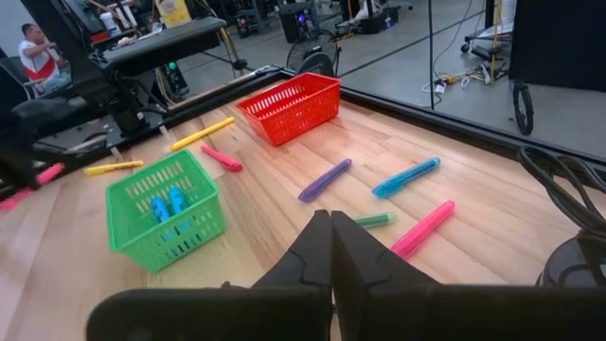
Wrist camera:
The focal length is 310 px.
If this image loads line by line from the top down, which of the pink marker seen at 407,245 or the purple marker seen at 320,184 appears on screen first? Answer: the purple marker
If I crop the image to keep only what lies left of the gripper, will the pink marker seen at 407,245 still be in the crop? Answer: no
